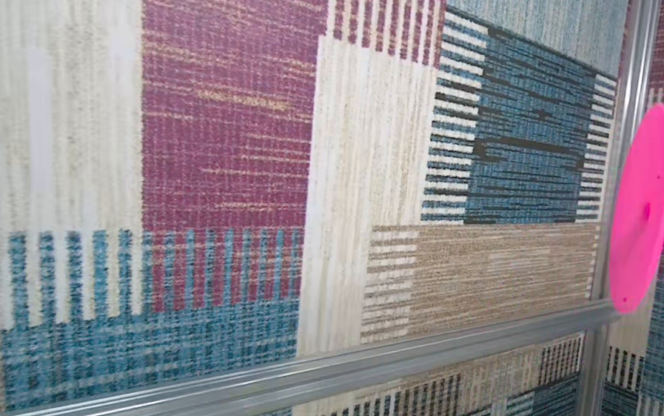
Compute the depth of the surface at <289, 127> in camera coordinates. [cm] Write numbers in words. forty-six centimetres
Please identify which of the surface at <564, 212> and the surface at <133, 71> is nearest the camera. the surface at <133, 71>
What is the distance between the camera and the surface at <386, 352>? [cm] Write numbers in words. forty-nine centimetres
